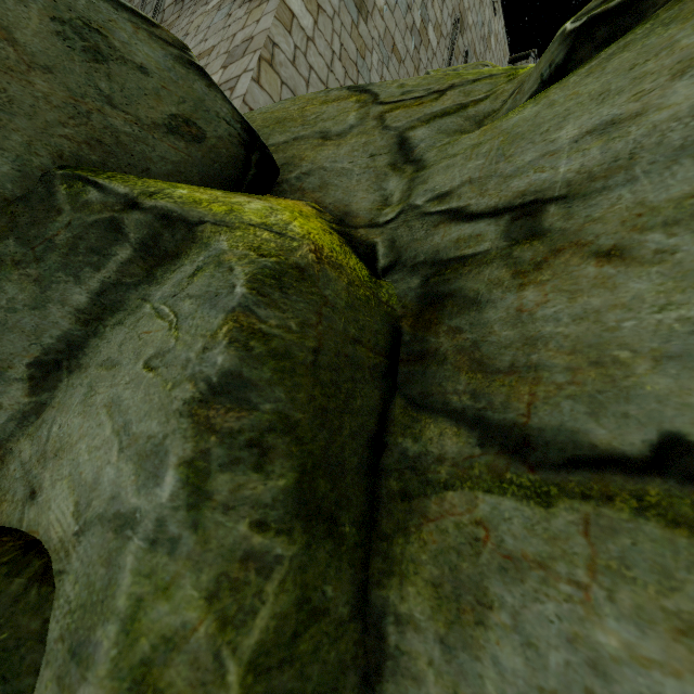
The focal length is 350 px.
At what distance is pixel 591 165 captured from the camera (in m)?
0.90

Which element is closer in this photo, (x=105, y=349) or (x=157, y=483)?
(x=157, y=483)

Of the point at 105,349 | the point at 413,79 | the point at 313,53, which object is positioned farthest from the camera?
the point at 313,53

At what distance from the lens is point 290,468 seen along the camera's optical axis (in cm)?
72

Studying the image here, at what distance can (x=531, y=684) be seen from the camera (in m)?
0.50

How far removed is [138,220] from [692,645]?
150cm

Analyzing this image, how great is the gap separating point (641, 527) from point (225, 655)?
64 centimetres

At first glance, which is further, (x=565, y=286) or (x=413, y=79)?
(x=413, y=79)

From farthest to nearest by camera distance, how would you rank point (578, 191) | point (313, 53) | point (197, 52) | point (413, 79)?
point (197, 52) → point (313, 53) → point (413, 79) → point (578, 191)

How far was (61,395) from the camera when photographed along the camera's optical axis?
39.6 inches

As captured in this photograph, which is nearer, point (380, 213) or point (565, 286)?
point (565, 286)

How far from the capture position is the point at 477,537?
0.66 m

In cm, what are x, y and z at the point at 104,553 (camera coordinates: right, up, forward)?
(-44, -38, 64)

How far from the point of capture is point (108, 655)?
0.53 metres

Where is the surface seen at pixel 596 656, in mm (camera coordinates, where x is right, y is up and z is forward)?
(337, -418, 468)

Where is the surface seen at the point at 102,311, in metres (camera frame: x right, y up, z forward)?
(-0.77, 0.11, 1.09)

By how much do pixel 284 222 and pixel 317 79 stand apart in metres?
4.82

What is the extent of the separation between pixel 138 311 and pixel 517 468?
42.8 inches

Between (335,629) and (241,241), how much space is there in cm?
95

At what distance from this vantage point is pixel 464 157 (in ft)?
4.29

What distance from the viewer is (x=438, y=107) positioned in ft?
5.51

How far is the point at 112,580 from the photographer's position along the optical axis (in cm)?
60

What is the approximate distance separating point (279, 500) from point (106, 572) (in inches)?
12.3
